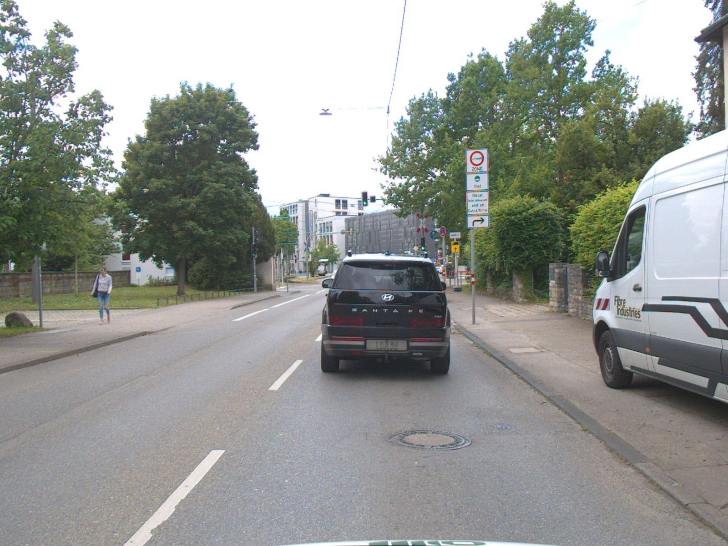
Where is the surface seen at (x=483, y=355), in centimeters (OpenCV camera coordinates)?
(216, 142, 1319)

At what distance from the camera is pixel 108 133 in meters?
17.4

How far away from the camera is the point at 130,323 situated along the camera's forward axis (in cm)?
2444

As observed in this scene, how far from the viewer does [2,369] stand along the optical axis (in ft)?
41.7

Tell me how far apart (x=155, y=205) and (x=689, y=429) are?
119 ft

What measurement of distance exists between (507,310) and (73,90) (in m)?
14.3

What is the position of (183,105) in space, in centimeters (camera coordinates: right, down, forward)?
(-979, -866, 4024)

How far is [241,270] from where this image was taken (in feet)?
177

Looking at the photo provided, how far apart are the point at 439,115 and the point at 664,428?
41.2 meters

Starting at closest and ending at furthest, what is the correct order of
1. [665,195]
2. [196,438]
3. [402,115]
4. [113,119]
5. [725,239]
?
1. [725,239]
2. [196,438]
3. [665,195]
4. [113,119]
5. [402,115]

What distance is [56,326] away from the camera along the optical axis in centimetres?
2278

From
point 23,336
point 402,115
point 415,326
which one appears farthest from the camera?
point 402,115

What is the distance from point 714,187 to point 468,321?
13625mm

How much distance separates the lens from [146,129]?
1710 inches

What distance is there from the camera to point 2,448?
21.4ft

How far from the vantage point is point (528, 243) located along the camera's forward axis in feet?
89.7

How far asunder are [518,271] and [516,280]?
3.29 feet

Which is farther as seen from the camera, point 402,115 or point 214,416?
point 402,115

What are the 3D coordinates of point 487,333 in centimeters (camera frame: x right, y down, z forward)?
(282, 130, 1658)

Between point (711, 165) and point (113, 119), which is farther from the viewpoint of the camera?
point (113, 119)

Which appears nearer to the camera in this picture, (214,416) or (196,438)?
(196,438)

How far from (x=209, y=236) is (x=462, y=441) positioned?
34.7 metres

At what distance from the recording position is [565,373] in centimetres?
1026
